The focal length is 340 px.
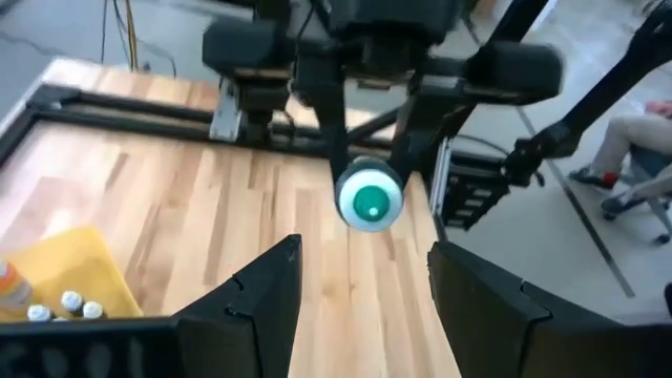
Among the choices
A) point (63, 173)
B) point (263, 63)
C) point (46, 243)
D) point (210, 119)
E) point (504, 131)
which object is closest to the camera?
point (263, 63)

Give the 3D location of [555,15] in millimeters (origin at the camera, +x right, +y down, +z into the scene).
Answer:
(2653, -2166, 4111)

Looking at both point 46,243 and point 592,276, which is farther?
point 592,276

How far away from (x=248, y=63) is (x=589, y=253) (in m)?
2.378

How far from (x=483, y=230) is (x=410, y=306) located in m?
1.473

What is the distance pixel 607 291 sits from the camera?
5.940 feet

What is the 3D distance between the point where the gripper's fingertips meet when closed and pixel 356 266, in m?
0.469

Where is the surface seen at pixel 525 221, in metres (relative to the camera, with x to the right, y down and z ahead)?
(1.100, 0.169, 1.994)

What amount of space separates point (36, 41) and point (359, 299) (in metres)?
2.452

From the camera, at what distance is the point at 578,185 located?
2.345 m

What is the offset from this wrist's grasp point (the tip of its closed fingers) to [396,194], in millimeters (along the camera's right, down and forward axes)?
(15, -18, 37)

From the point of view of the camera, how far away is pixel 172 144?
62.2 cm

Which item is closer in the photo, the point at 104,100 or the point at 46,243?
the point at 46,243

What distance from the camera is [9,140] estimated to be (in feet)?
1.734

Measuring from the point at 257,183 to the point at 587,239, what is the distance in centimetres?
218.7

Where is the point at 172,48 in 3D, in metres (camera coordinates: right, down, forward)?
(-1.038, -0.896, 2.107)

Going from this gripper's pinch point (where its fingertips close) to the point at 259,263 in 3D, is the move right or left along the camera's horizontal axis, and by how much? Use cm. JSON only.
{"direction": "left", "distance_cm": 2.9}

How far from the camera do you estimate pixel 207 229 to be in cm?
53.7

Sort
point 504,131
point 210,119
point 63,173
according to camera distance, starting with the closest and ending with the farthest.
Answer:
point 63,173 < point 210,119 < point 504,131

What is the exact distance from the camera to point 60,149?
556 mm

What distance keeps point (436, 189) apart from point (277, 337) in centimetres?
65.7

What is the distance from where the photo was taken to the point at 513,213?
6.591ft

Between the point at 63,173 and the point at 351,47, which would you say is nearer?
the point at 351,47

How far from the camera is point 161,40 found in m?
2.125

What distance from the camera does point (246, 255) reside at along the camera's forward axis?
52.8 centimetres

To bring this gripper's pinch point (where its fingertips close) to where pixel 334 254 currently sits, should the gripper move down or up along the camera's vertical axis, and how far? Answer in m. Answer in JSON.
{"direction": "down", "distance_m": 0.085}

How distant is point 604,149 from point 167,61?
2.828 m
